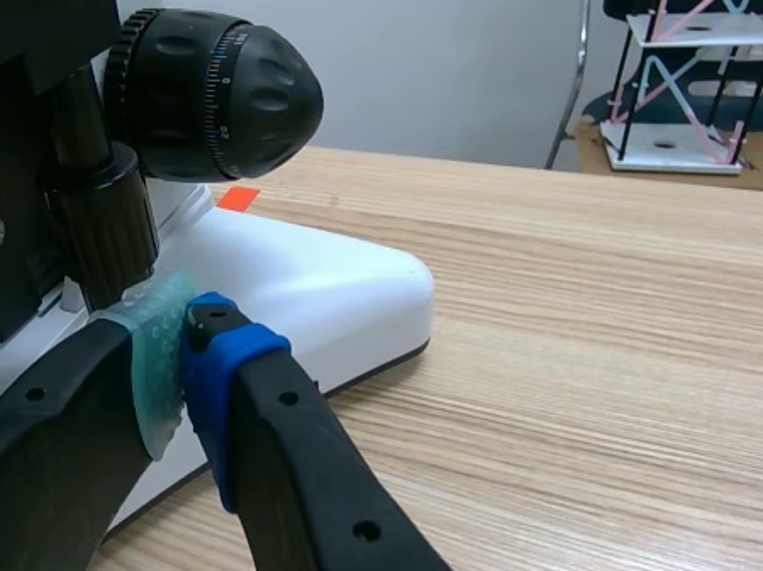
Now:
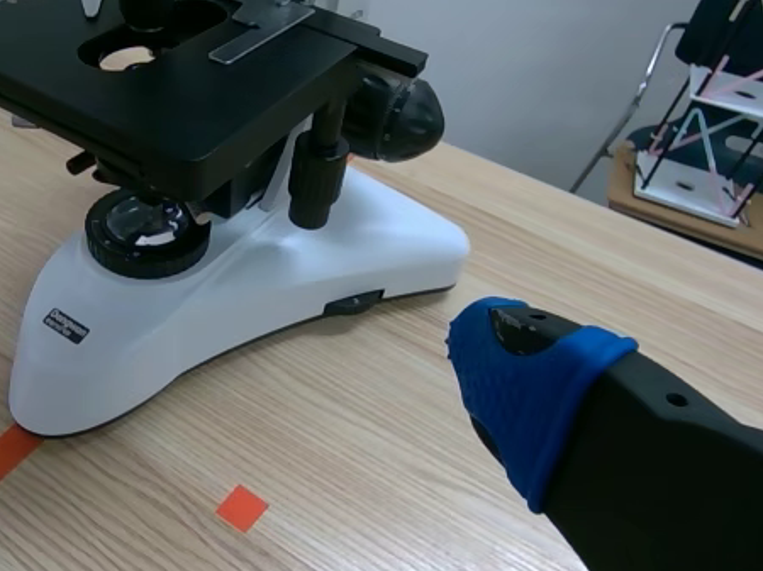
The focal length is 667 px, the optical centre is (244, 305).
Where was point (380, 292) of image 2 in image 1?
[313, 387]
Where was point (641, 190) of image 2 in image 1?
[619, 162]
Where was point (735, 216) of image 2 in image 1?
[733, 161]
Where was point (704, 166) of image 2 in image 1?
[680, 118]
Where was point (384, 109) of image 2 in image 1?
[203, 86]
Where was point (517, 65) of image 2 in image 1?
[442, 73]
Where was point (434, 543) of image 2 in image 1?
out of view
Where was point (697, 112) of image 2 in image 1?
[654, 60]
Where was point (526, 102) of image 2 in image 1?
[463, 108]
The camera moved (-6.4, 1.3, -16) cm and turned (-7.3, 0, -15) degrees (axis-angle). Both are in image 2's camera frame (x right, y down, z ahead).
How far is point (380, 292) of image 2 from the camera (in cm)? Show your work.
Same point in image 1: (313, 387)
Lens distortion: small
Without the rotation = (313, 387) rotated by (7.3, 0, 15) degrees = (300, 317)
Parallax in x = 300 - 380 = -80 px
Pixels from centre = 300 - 244 = 56 px
Depth = (focal length · move right - pixels from centre · move ahead) / parallax = (667 · (-6.4) - 56 · (-16)) / (-80) = (-4268.8 - (-896)) / (-80) = -3372.8 / (-80) = 42.2 cm
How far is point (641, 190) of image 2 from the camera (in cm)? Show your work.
Same point in image 1: (619, 162)
Lens distortion: small
Without the rotation = (619, 162) rotated by (7.3, 0, 15) degrees = (665, 178)
Parallax in x = 665 - 641 = 24 px
Pixels from centre = 665 - 244 = 421 px
Depth = (focal length · move right - pixels from centre · move ahead) / parallax = (667 · (-6.4) - 421 · (-16)) / 24 = (-4268.8 - (-6736)) / 24 = 2467.2 / 24 = 102.8 cm
